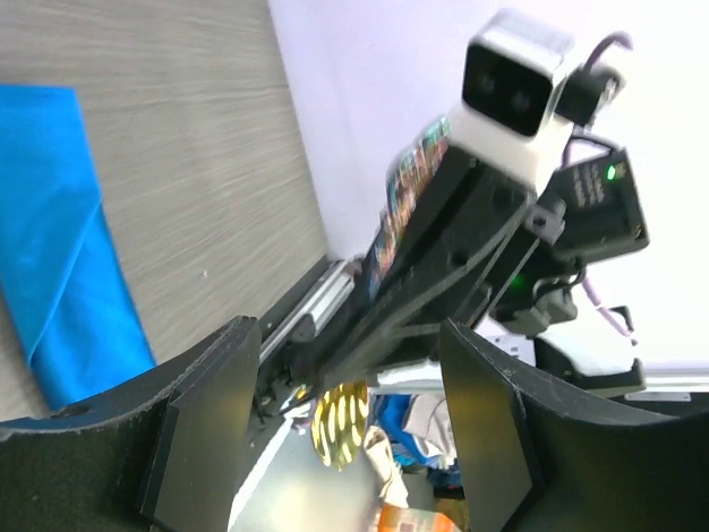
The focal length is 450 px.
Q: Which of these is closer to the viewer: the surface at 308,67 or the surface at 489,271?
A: the surface at 489,271
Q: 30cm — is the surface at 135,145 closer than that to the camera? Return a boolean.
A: false
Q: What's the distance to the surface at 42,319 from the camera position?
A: 30.8cm
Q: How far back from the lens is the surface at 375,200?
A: 83.1cm
